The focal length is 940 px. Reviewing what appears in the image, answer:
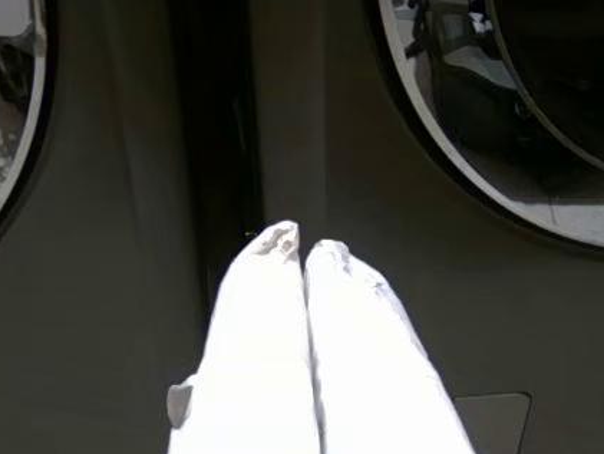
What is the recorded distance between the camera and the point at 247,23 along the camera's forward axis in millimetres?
619

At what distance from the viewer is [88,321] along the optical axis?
732 millimetres

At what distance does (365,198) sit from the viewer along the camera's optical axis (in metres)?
0.681

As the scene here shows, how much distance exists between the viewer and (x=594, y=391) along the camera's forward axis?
832 mm

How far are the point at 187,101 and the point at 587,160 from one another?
0.917 feet

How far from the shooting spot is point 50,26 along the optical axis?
0.584 metres

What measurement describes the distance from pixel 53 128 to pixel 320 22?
0.618 feet

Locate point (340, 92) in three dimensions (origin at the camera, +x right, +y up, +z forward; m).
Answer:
(0.024, 0.087, 0.629)

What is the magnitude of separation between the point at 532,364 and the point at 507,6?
32.6 centimetres

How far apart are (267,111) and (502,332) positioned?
27.7 cm

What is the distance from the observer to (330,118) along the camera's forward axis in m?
0.641

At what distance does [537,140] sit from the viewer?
25.88 inches

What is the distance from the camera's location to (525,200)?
0.687 m

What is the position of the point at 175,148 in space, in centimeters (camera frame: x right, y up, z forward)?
(-9.1, 5.6, 67.3)

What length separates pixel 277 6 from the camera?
0.601 meters

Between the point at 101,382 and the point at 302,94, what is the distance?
30.8 centimetres

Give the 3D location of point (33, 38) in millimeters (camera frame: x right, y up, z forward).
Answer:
(-167, 117, 583)

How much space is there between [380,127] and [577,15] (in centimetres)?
13.8
